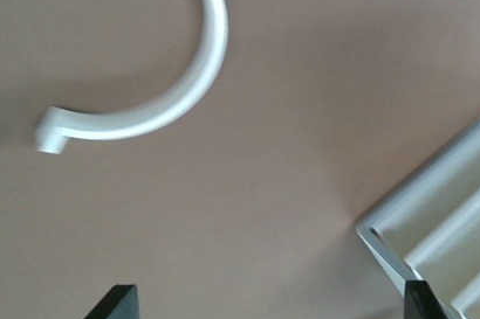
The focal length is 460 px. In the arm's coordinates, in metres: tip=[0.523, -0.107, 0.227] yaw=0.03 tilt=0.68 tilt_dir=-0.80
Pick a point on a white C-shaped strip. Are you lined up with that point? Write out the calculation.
White C-shaped strip: at (60, 125)
Spot straight below the gripper: (136, 59)
Offset right in the picture ≈ -0.063 m
Offset up in the picture ≈ -0.031 m
Picture right, in the arm's axes = (cos(yaw), sin(yaw)) = (cos(0.03), sin(0.03)) = (1.000, 0.030)
Picture up, in the arm's axes = (-sin(yaw), cos(yaw)) = (-0.030, 1.000)
Move = offset right × picture right + offset up × picture up = -0.063 × (1.000, 0.030) + (-0.031) × (-0.030, 1.000) = (-0.062, -0.033) m
Goal = tip + move = (0.523, -0.107) + (-0.062, -0.033) = (0.461, -0.140) m
Length of the move = √((-0.062)² + (-0.033)²) = 0.070 m
Lined up (within 0.02 m)? 0.070 ≥ 0.02, so no
